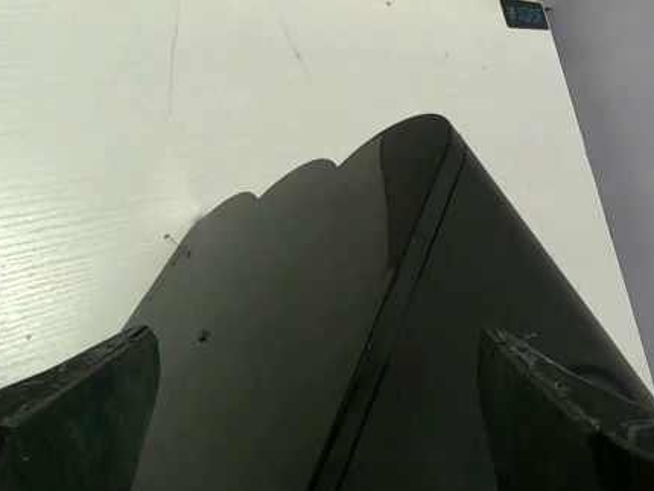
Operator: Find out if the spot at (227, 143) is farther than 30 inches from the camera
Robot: no
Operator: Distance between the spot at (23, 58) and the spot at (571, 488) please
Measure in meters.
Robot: I get 0.306 meters.
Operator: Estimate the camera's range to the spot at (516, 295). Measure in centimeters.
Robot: 21.1 centimeters.
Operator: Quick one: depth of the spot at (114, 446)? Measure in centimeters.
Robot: Looks like 12.0 centimeters.
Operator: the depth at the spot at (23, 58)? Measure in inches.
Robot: That's 11.6 inches.
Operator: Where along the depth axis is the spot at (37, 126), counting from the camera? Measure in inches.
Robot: It's about 11.5 inches away.
